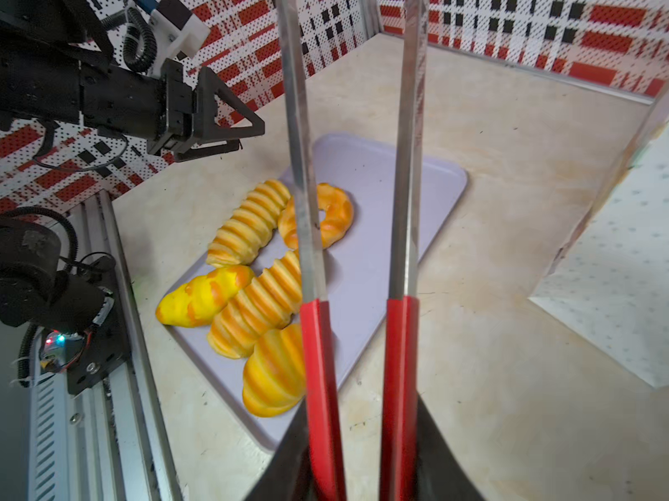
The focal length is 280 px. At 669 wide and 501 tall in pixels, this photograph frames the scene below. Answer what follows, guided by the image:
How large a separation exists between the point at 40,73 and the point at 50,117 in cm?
3.4

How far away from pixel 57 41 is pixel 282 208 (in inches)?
9.62

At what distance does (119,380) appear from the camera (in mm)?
360

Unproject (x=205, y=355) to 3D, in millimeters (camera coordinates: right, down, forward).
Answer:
(-149, 114, 346)

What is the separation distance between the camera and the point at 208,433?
296 mm

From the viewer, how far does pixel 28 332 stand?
43.3 centimetres

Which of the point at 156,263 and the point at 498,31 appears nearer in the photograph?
the point at 156,263

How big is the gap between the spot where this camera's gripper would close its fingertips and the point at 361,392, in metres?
0.194

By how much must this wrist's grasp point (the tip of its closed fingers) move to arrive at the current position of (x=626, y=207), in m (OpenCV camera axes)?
(0.160, -0.072, 0.051)

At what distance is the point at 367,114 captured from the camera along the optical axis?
515 mm

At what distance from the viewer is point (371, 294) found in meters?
0.318

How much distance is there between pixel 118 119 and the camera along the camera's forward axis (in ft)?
0.915

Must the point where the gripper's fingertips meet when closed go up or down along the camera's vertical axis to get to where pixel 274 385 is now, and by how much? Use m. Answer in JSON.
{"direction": "down", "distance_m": 0.062}

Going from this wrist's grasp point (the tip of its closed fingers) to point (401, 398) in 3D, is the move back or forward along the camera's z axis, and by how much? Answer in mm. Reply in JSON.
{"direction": "back", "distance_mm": 38}

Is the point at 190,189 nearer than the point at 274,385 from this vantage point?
No

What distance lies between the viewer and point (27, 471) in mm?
330

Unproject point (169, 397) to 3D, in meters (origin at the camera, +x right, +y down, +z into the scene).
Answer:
(-0.179, 0.151, 0.331)

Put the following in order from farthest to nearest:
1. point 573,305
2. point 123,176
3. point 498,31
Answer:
1. point 123,176
2. point 498,31
3. point 573,305

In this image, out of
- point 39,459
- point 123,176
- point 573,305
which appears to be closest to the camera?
point 573,305

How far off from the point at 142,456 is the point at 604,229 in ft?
1.437

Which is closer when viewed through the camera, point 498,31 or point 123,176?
point 498,31

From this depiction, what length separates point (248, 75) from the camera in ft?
2.143

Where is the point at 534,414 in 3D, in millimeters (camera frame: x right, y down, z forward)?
(166, 128, 220)

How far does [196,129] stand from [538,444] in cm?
39.6

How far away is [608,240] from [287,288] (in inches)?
10.82

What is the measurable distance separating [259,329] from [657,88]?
0.642 m

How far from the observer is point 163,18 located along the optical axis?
29.4cm
